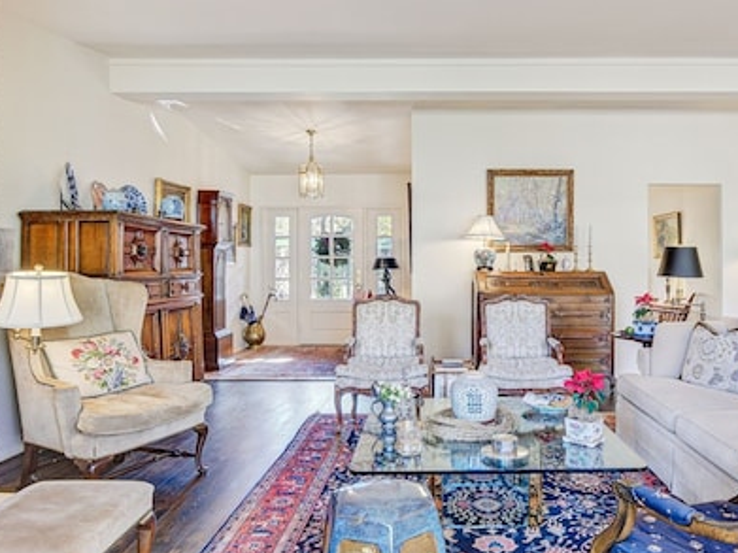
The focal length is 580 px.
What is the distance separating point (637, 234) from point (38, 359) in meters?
5.10

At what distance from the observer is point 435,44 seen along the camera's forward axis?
13.6 feet

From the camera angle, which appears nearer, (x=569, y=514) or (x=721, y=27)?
(x=569, y=514)

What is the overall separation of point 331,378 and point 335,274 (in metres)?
2.68

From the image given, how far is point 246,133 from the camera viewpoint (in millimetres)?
6886

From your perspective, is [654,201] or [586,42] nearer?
[586,42]

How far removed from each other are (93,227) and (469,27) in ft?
9.25

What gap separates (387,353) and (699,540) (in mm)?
3118

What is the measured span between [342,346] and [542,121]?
14.1 ft

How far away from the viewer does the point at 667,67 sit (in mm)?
4295

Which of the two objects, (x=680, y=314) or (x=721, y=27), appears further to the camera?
(x=680, y=314)

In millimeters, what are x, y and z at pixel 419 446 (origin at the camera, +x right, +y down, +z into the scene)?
(243, 769, 2664)

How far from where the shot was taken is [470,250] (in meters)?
5.80

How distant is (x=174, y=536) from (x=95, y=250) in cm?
199

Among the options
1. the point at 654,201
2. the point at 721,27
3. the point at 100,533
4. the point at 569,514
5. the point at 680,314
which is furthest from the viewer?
the point at 654,201

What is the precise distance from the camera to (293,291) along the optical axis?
8.73 meters

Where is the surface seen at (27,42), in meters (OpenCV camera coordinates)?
(-2.23, -1.55, 3.98)

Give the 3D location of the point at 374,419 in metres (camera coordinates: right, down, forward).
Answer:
(0.04, 0.72, 2.97)

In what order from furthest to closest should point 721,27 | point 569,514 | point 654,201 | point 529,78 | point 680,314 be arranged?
point 654,201 > point 680,314 > point 529,78 > point 721,27 > point 569,514

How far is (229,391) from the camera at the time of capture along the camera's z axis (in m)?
5.77

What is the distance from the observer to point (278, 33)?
4.03 meters

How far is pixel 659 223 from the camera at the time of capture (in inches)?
286

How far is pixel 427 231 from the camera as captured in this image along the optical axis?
5.84m
